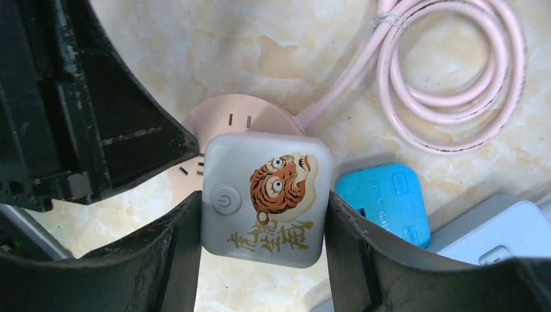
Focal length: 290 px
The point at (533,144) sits 0.195 m from the camera.
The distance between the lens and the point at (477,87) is 0.193 m.
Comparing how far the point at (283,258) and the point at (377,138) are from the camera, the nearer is the point at (283,258).
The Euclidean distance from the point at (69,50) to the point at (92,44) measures 0.018 m.
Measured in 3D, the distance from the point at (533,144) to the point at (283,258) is 0.194 m.
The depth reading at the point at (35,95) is 0.098 m.
